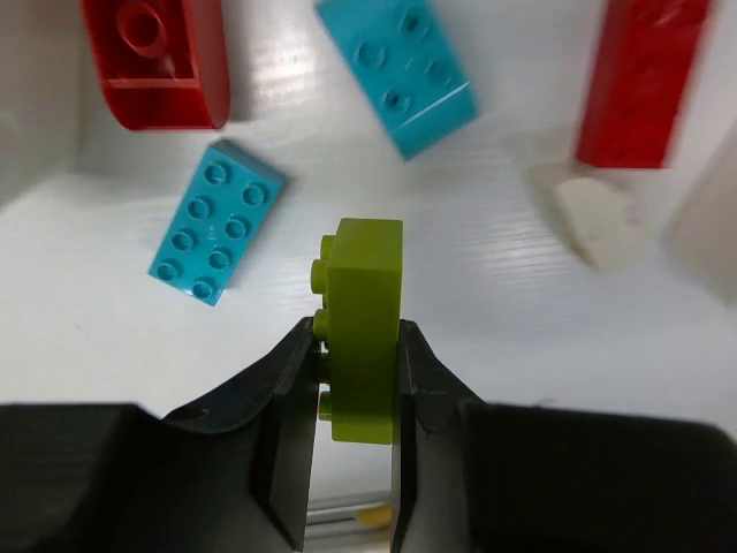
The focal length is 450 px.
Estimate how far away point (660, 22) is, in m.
0.16
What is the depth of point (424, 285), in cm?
22.2
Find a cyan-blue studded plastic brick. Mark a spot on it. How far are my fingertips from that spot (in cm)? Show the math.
Where the fingertips would meet: pixel (350, 331), depth: about 14.9 cm
Cyan-blue studded plastic brick: pixel (232, 195), depth: about 18.1 cm
Ahead = object depth - fingertip depth = 18.1 - 14.9 = 3.2 cm
Right of the fingertips: about -4.9 cm
Down from the fingertips: about -5.1 cm
Total distance = sqrt(ahead^2 + right^2 + down^2) = sqrt(3.2^2 + (-4.9)^2 + (-5.1)^2) = 7.8 cm
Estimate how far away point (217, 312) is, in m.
0.22
